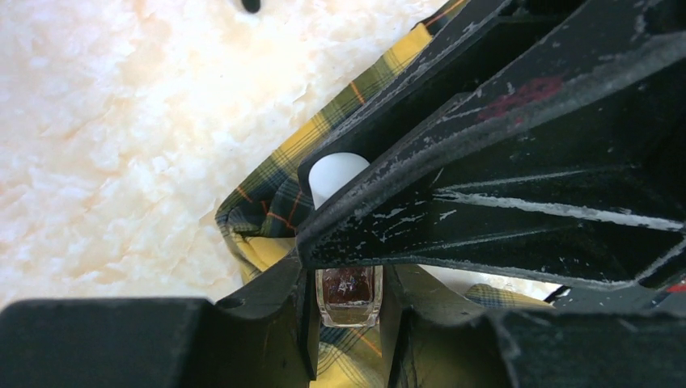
Operator: how far between pixel (255, 282) and pixel (67, 206)
I need it in inches.
Robot: 13.3
Operator: Pick the farther one: pixel (471, 107) or pixel (373, 90).
Robot: pixel (373, 90)
Operator: How much further away from here is pixel (67, 206) than pixel (322, 352), in inches?
Robot: 2.6
Operator: Pixel (255, 282): more than 2 inches from the lens or not?
Robot: yes
Operator: I need to know: is pixel (376, 241) over 5 inches from the camera?
Robot: no
